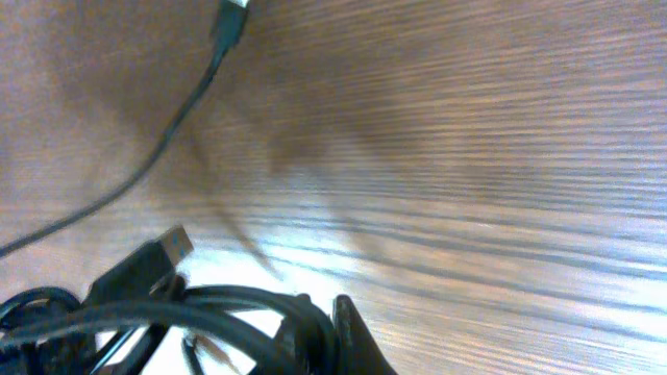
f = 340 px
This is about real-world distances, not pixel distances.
The vector from pixel (552, 296) to pixel (422, 261) has a length of 1.6 inches.
Going straight from pixel (519, 25) to pixel (132, 207) covers 8.1 inches.
From the lens, pixel (132, 207) is about 7.8 inches away.
Relative to the camera, pixel (552, 296) sits at a depth of 4.2 inches.
The camera sees pixel (642, 56) at a depth of 3.3 inches.
From the camera's viewpoint, the closer of pixel (422, 261) and pixel (571, 258) is pixel (571, 258).
